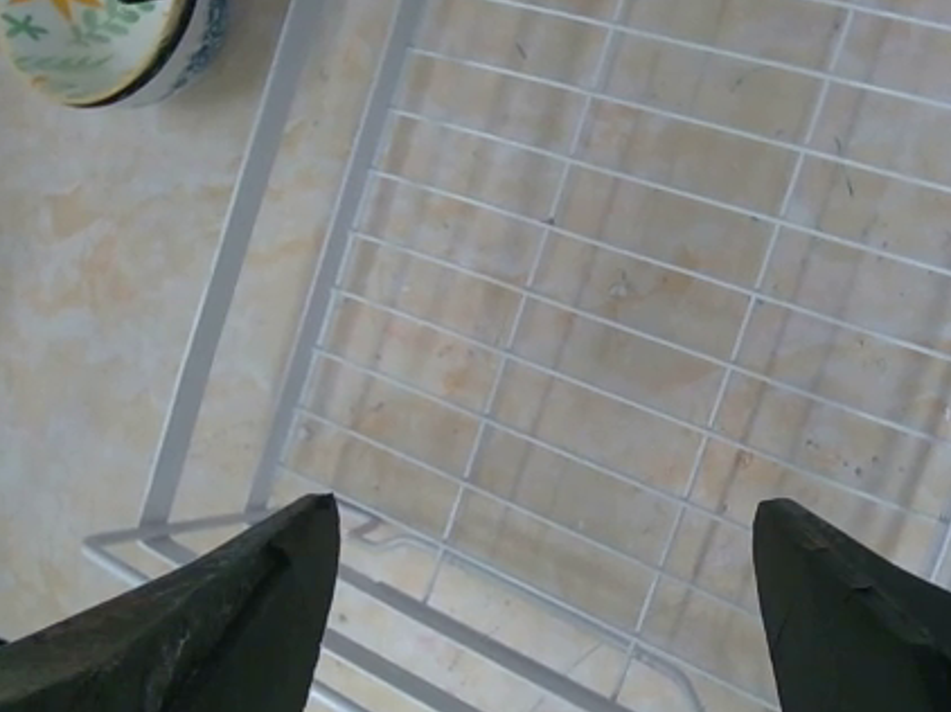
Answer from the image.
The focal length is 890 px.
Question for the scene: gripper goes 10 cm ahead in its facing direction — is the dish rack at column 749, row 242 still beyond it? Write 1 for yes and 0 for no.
1
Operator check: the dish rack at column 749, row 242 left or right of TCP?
right
